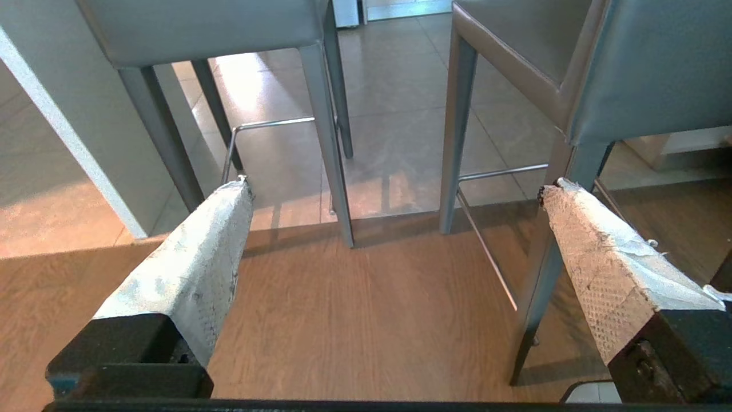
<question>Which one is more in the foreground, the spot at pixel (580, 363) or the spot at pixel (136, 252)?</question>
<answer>the spot at pixel (580, 363)</answer>
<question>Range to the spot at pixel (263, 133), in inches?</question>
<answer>56.1 inches</answer>
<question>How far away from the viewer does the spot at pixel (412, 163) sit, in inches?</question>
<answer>47.3 inches</answer>
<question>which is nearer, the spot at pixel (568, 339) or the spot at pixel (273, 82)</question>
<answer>the spot at pixel (568, 339)</answer>
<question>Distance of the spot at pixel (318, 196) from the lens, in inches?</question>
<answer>44.2 inches</answer>
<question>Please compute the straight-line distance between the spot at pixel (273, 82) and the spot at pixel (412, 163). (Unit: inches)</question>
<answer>37.0 inches</answer>
